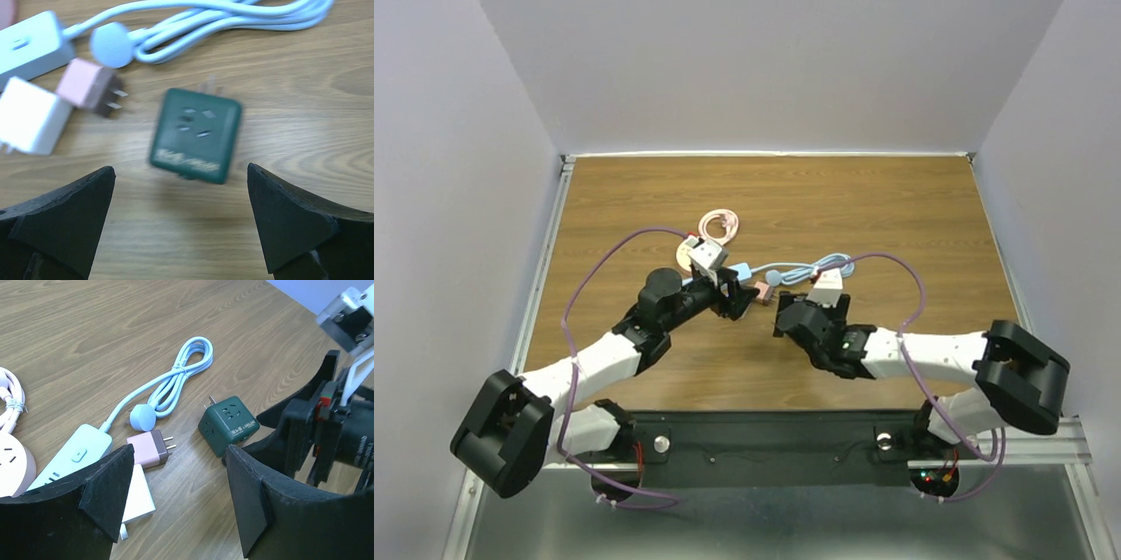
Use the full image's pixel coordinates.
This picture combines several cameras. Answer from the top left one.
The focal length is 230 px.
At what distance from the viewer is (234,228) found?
19.3cm

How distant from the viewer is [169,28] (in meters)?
0.20

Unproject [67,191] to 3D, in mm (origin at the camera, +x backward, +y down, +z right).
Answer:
(-101, 22, -53)

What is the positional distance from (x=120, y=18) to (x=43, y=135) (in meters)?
0.14

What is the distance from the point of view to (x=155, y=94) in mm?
219

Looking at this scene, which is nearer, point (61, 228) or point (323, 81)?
point (61, 228)

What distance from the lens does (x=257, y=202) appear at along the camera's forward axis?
128 millimetres

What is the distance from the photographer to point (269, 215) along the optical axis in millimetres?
109

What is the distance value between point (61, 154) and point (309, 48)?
25.3 cm

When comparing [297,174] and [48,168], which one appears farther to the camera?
[48,168]

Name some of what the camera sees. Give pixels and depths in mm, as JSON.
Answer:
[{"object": "green cube adapter", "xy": [196, 136], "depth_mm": 149}]

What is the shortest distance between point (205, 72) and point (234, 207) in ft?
0.41

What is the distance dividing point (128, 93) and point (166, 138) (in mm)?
95

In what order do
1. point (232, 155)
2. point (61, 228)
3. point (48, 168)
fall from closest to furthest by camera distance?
point (61, 228) < point (232, 155) < point (48, 168)

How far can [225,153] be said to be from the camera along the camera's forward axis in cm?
14.6

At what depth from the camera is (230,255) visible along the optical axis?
19.0cm

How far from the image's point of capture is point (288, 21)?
195 mm

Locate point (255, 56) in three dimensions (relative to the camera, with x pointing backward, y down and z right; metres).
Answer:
(-0.211, -0.078, 0.061)
